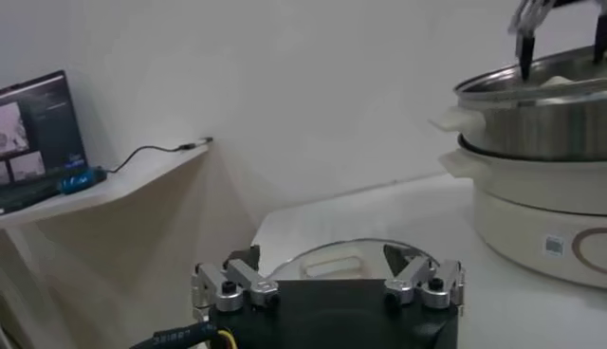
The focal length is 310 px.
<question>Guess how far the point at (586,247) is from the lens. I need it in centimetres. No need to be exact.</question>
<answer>31 centimetres</answer>
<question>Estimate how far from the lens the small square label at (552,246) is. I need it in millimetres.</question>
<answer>329 millimetres</answer>
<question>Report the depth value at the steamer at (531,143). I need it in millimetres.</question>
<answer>311 millimetres</answer>
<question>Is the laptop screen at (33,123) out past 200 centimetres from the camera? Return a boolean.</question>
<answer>false</answer>
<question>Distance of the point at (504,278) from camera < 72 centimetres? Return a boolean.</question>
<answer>true</answer>
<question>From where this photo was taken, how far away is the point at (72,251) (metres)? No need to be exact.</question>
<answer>0.94 metres</answer>
